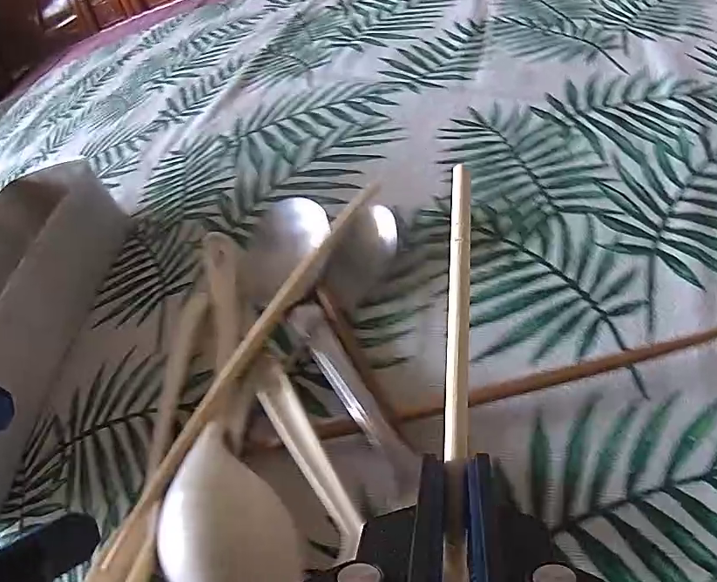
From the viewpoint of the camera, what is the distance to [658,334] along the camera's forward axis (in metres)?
0.167

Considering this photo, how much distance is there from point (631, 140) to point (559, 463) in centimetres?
16.6

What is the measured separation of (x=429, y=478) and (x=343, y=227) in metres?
0.132

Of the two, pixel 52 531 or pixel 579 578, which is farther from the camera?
pixel 52 531

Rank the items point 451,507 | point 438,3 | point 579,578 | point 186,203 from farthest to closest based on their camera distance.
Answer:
point 438,3, point 186,203, point 451,507, point 579,578

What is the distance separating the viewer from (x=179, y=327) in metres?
0.244

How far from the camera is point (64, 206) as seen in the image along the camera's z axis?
10.36 inches

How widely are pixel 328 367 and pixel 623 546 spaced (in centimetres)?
11.9

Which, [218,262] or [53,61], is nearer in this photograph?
[218,262]

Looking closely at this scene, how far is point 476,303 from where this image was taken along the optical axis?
0.201m

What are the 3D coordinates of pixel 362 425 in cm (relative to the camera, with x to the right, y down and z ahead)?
(0.1, 4.6, 18.1)

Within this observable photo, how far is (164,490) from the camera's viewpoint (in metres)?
0.181

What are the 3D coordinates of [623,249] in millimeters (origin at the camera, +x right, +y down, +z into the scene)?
(104, -18, 195)

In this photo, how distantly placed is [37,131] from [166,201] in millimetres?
401

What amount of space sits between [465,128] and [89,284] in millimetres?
226

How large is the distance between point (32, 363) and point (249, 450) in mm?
143

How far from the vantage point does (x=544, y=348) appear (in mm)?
179

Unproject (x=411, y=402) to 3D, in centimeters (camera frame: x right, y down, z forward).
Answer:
(1.8, 3.8, 18.3)

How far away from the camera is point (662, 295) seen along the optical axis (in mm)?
176

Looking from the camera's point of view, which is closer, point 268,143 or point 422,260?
point 422,260

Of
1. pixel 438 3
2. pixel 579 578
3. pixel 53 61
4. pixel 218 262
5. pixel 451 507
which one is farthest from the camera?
pixel 53 61

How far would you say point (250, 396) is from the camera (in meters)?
0.198

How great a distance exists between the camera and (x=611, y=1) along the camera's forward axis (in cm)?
34.0
